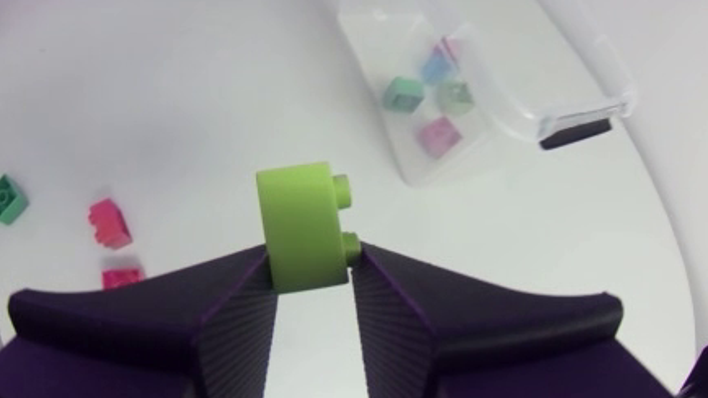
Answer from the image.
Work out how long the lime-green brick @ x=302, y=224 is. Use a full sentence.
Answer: The estimate for the length of the lime-green brick @ x=302, y=224 is 0.033 m.
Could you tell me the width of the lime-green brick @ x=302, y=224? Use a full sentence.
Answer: In reality, the lime-green brick @ x=302, y=224 is 0.019 m wide.
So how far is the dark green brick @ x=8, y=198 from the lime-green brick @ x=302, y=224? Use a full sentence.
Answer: Between the dark green brick @ x=8, y=198 and the lime-green brick @ x=302, y=224, the distance is 0.308 m.
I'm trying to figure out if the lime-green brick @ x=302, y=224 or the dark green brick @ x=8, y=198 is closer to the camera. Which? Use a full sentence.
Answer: Checking the lime-green brick @ x=302, y=224 against the dark green brick @ x=8, y=198, the one with less depth is the lime-green brick.
